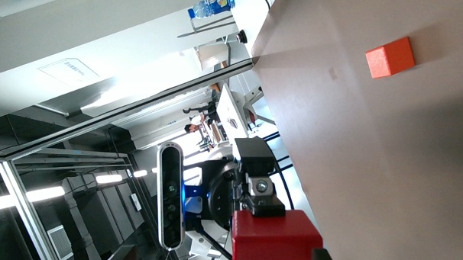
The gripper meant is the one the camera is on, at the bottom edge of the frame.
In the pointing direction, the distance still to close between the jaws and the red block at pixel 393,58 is 33 centimeters.
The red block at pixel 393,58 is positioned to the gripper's right.
